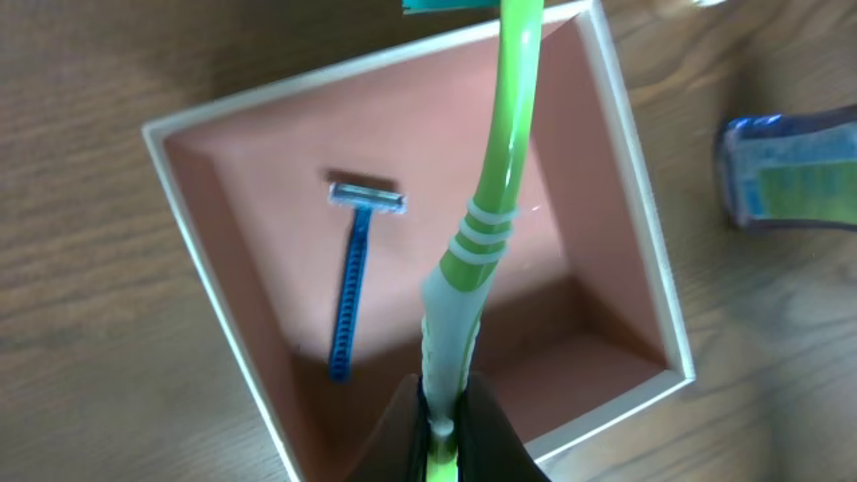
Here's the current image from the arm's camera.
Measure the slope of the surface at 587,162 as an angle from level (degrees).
89
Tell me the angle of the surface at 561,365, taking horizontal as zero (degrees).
90
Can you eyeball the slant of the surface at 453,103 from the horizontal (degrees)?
0
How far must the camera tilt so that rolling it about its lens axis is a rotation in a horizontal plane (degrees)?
14
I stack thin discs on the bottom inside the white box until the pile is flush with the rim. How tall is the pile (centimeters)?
8.8
